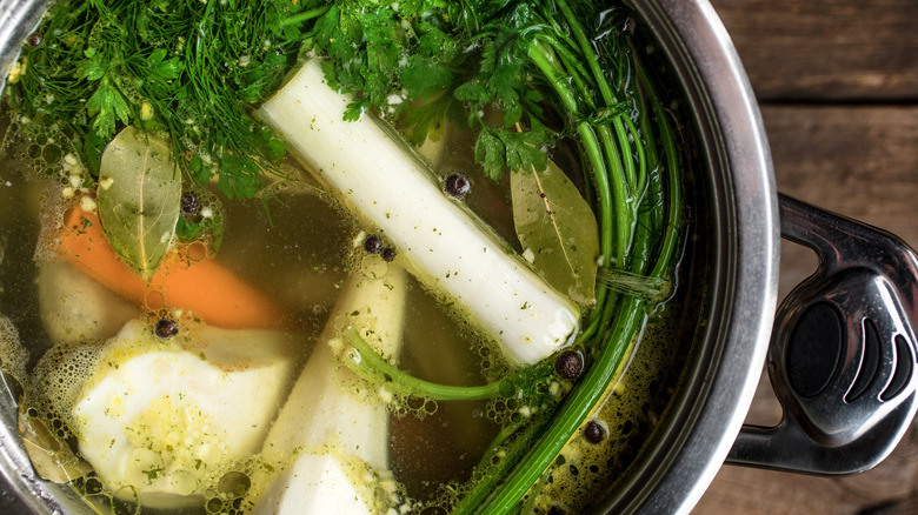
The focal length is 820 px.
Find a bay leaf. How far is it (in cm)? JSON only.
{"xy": [139, 199], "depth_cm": 22.3}
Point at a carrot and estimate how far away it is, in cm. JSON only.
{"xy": [168, 279], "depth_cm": 23.1}
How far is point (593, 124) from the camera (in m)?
0.209
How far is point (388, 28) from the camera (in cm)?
20.8
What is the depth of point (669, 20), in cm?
18.9
